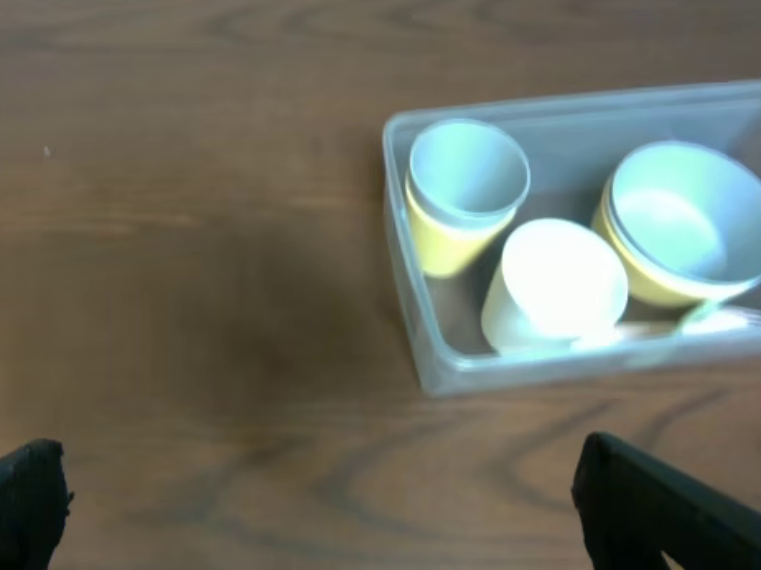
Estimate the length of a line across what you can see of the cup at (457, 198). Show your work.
Physical size ≈ 7.1 cm
Edges: (407, 198), (524, 198)
Apparent size = 524 - 407 = 117 px
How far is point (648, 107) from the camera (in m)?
0.384
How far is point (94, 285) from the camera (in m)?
0.419
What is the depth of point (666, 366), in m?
0.384
